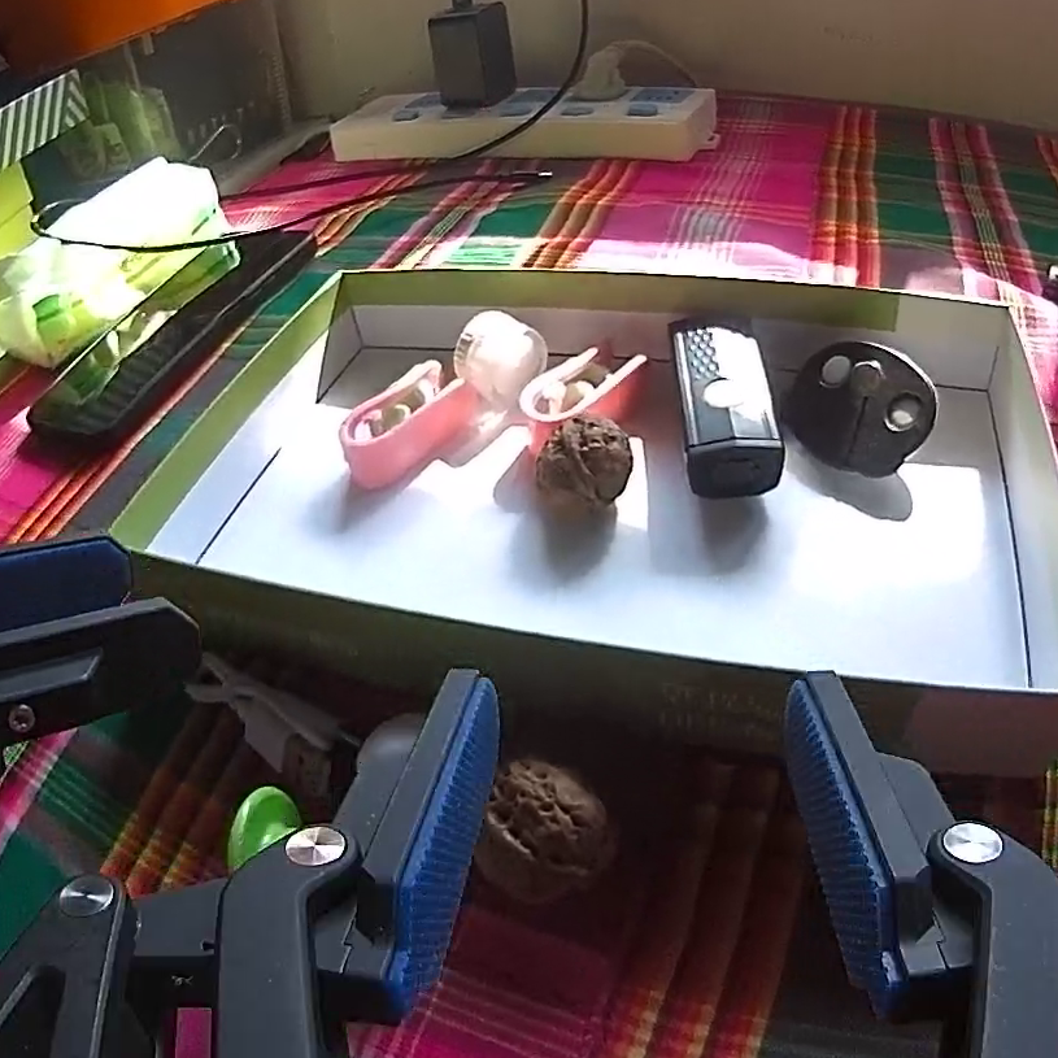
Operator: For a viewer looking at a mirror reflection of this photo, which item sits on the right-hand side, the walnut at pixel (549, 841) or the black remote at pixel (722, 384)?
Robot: the walnut
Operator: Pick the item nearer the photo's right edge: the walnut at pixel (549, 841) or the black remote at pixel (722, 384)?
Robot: the black remote
